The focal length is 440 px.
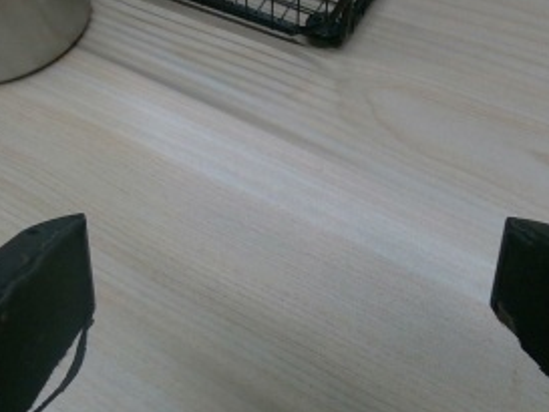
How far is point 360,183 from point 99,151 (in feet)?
0.345

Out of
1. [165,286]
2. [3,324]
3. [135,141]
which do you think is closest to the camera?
[3,324]

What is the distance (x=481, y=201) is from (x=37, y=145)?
17.7cm

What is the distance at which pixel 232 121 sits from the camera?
18.3 cm

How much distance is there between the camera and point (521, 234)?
82mm

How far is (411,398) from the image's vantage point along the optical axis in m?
0.132

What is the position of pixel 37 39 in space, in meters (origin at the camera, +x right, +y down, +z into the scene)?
(-0.104, -0.073, 0.184)

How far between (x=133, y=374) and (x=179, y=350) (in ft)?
0.051

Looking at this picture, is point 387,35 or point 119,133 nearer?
point 119,133

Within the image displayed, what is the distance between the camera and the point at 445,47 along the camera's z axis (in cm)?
20.6

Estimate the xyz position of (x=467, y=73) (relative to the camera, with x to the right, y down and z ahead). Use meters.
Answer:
(0.085, -0.059, 0.198)

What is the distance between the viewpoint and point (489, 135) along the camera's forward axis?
18.1 cm

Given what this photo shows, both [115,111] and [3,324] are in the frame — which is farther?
[115,111]

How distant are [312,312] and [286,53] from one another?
0.121 metres

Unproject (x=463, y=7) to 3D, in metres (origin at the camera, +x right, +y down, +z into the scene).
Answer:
(0.094, -0.099, 0.220)

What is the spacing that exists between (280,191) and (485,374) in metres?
0.089

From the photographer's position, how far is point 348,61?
0.201 metres

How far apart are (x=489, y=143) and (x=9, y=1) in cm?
19.9

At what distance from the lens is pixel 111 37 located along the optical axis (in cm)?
20.7

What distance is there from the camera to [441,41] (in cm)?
20.8

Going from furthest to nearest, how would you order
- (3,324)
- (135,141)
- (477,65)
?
(477,65) → (135,141) → (3,324)

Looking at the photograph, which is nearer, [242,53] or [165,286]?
[165,286]

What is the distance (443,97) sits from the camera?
0.626ft
